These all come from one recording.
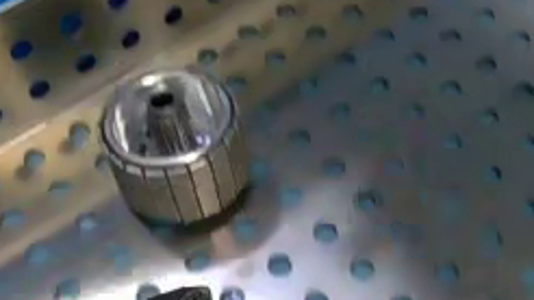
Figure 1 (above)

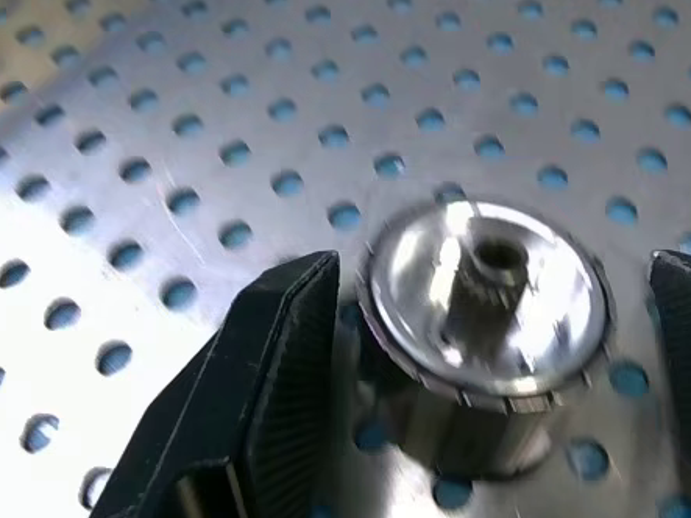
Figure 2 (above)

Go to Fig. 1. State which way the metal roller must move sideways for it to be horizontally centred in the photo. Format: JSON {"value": "right"}
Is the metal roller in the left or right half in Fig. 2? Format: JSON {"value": "right"}
